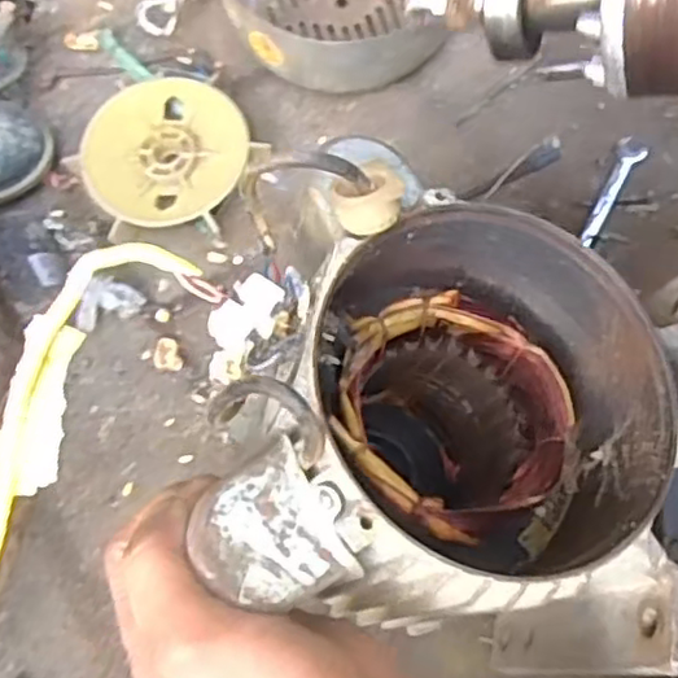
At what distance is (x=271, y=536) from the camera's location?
28.4cm

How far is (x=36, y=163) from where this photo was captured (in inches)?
21.65

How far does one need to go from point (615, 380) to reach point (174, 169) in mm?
335

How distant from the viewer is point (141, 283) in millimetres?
549

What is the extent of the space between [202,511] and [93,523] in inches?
9.88

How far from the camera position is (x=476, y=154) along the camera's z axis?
0.569m

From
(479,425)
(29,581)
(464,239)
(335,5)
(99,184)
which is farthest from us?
(335,5)

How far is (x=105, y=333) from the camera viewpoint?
0.534m

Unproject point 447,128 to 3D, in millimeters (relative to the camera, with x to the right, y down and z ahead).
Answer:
(78, -150, 574)

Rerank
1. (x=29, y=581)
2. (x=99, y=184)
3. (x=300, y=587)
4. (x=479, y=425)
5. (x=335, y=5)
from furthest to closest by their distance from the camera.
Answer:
(x=335, y=5) > (x=99, y=184) > (x=29, y=581) > (x=479, y=425) > (x=300, y=587)

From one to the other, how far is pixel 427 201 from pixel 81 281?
0.513 feet

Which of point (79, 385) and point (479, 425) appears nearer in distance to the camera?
point (479, 425)

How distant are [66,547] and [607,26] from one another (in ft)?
1.365

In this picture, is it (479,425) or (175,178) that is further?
(175,178)

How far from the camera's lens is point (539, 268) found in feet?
1.191

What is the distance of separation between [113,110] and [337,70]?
0.519ft

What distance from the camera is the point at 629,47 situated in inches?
10.42

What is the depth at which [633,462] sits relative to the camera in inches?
13.16

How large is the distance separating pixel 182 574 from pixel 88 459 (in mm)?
264

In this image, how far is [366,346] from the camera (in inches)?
13.45

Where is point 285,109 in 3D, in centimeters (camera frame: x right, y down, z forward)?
(-3.9, -16.8, 58.7)

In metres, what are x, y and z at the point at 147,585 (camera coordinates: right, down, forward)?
(-0.063, 0.081, 0.269)

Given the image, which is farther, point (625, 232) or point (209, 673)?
point (625, 232)
